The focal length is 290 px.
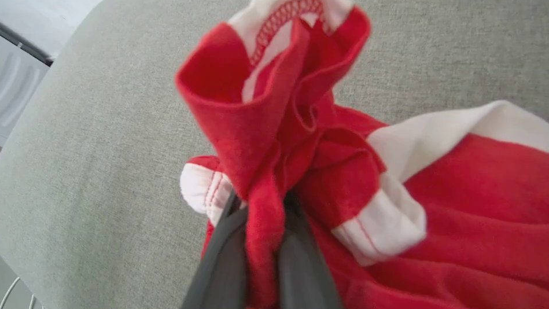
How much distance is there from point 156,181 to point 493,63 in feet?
0.752

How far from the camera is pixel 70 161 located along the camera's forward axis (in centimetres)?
30.2

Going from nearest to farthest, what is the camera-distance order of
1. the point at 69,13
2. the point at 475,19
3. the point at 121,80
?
the point at 475,19, the point at 121,80, the point at 69,13

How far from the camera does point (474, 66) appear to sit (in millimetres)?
152

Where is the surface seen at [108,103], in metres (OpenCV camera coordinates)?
(-0.189, -0.058, 0.319)

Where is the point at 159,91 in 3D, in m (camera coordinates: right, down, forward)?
(-0.112, -0.061, 0.277)

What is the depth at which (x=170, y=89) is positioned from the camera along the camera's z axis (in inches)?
10.60

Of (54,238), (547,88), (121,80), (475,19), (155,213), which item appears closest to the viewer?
(547,88)

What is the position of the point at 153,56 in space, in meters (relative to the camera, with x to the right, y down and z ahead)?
(-0.137, -0.111, 0.322)

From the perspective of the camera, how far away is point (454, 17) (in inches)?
6.81

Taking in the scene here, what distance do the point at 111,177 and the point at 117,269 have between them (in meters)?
0.082

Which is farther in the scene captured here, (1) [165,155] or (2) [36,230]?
(2) [36,230]

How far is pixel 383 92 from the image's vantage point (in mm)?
168

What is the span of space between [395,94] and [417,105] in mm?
15

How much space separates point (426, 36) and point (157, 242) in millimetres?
222

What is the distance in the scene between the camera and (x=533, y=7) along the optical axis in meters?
0.155

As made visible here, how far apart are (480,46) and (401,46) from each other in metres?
0.041

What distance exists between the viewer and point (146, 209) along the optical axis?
21.6 centimetres

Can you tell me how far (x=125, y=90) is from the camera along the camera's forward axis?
31.3cm

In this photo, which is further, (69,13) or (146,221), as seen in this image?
(69,13)

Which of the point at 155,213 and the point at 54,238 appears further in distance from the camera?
the point at 54,238

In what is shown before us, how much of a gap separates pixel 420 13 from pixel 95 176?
29.7 cm

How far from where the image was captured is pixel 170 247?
193mm
